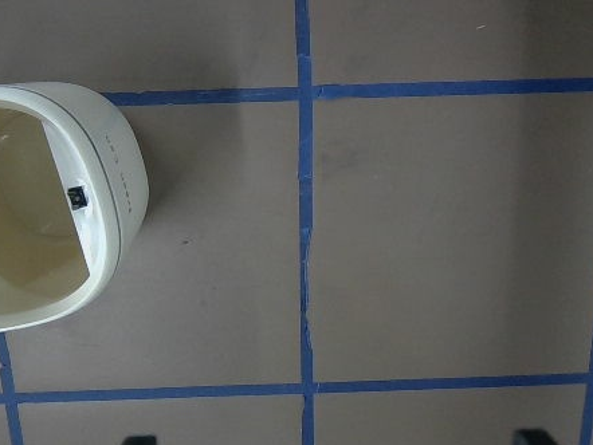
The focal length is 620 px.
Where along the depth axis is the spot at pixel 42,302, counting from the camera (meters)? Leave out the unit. 0.344
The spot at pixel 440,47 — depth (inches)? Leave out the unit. 17.3
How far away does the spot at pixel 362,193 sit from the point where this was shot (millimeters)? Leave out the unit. 467
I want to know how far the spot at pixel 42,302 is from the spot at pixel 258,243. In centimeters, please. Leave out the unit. 17.5
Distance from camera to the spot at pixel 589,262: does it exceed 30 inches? No
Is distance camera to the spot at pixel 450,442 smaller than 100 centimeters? Yes
